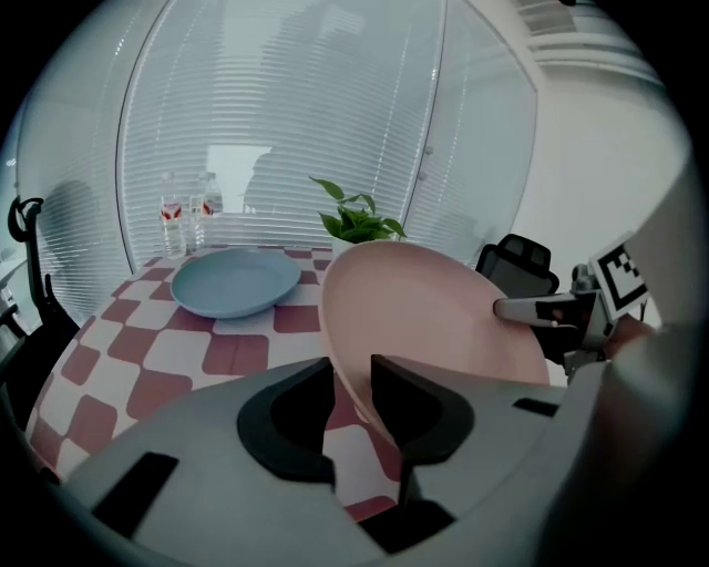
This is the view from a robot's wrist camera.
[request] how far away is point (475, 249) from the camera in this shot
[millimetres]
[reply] It's about 959 millimetres away.
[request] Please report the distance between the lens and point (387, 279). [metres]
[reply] Maybe 0.176 metres.
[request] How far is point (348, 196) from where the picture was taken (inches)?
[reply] I'd estimate 21.5 inches.
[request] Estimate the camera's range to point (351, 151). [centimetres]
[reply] Looks like 46.8 centimetres.
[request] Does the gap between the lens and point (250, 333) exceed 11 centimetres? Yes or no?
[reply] Yes
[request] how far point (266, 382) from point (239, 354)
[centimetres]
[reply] Approximately 16.1 centimetres.
